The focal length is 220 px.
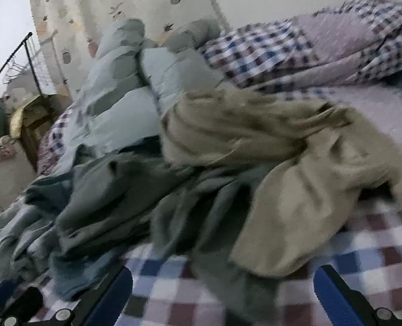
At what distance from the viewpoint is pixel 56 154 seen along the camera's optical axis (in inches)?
33.02

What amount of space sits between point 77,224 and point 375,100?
71.3cm

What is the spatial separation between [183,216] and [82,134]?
567mm

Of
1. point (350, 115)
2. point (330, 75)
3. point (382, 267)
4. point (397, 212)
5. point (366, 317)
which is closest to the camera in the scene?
point (366, 317)

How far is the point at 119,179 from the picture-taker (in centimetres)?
22.2

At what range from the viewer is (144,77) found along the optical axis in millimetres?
530

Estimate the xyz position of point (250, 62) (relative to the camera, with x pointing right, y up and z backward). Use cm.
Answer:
(13.9, 31.0, -61.6)

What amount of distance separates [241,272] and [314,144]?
7.24 inches

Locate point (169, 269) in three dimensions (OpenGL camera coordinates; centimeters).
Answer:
(-3.5, -10.7, -20.5)

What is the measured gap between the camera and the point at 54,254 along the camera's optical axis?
25.1 centimetres

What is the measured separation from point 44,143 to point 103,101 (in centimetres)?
66.5

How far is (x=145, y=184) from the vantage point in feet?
0.82

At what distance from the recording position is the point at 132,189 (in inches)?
9.82

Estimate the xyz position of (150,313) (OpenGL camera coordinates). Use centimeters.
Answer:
(-5.0, -13.1, -16.2)

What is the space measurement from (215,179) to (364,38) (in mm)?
689

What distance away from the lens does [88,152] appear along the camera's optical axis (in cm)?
50.2

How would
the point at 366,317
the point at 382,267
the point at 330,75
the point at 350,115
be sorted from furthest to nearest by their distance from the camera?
the point at 330,75 → the point at 350,115 → the point at 382,267 → the point at 366,317

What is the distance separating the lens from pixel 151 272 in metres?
0.21

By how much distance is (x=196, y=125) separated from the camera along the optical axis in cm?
23.9

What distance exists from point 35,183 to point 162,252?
290mm

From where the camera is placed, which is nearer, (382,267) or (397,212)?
(382,267)

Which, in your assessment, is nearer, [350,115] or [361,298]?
[361,298]

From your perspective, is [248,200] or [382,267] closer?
[382,267]
